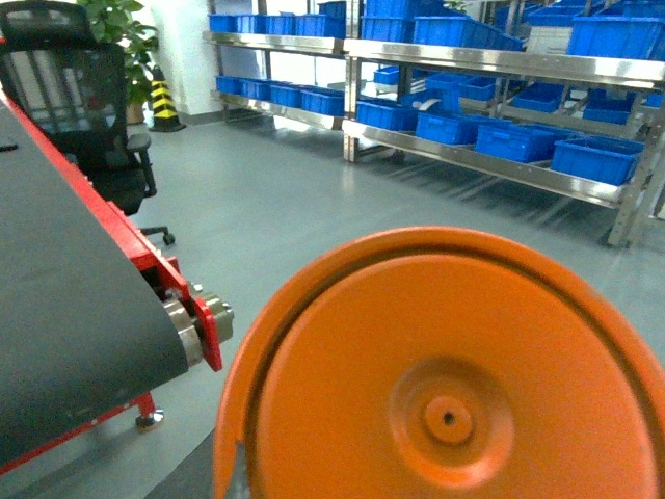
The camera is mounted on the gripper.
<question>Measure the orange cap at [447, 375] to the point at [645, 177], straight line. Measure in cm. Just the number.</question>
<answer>248.9</answer>
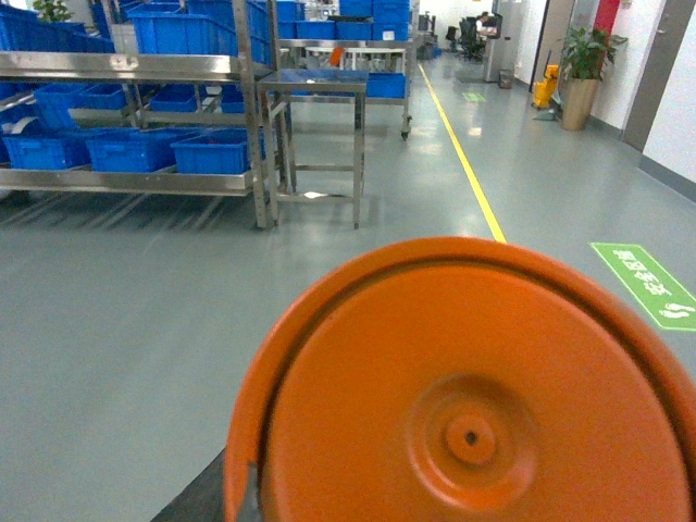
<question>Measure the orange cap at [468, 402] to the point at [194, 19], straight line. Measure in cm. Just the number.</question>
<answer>219.4</answer>
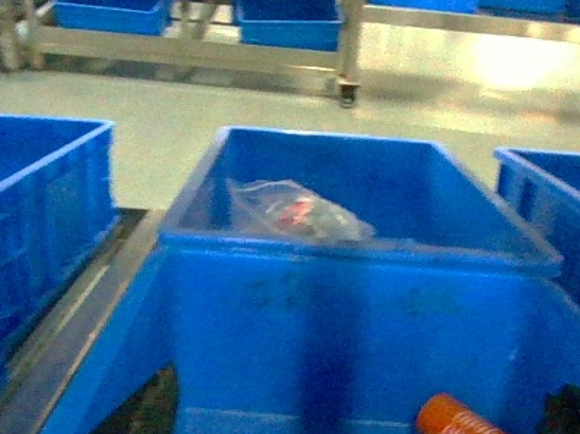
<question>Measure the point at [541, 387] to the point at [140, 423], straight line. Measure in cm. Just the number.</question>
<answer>42.8</answer>
